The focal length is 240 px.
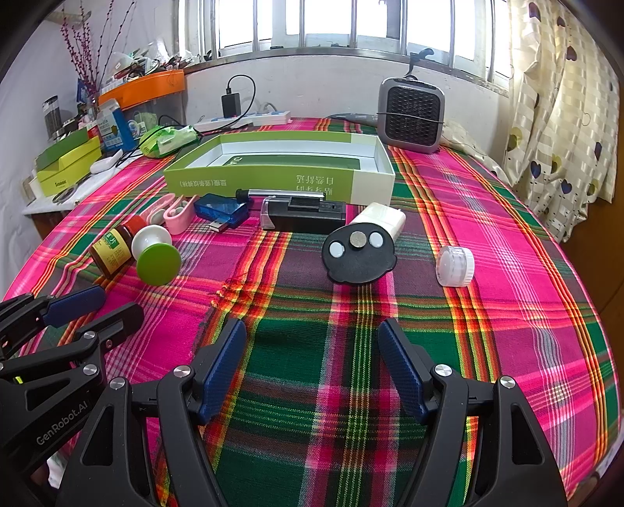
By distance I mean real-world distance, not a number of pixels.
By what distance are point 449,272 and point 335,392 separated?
101mm

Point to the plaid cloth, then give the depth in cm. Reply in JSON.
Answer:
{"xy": [487, 218], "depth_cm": 21.2}

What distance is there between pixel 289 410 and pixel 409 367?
56 mm

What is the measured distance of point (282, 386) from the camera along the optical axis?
0.102 meters

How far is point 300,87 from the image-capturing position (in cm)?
54.5

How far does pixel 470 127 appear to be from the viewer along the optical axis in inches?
19.87

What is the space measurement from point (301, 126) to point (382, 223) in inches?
17.44

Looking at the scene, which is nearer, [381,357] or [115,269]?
[381,357]

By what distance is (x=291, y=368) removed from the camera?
10.9 centimetres

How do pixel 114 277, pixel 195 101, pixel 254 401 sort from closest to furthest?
pixel 254 401 → pixel 114 277 → pixel 195 101

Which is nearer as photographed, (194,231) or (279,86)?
(194,231)

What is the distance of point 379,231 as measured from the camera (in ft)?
0.493

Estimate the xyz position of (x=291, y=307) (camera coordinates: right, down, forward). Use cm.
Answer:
(-1.1, 2.6, 13.6)

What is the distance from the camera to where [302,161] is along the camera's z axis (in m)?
0.299

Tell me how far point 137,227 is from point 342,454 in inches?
8.24

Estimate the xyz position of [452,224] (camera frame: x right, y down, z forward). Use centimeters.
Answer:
(13.8, -3.6, 20.2)

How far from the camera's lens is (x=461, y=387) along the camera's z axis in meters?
0.061

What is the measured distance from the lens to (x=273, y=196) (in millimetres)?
193
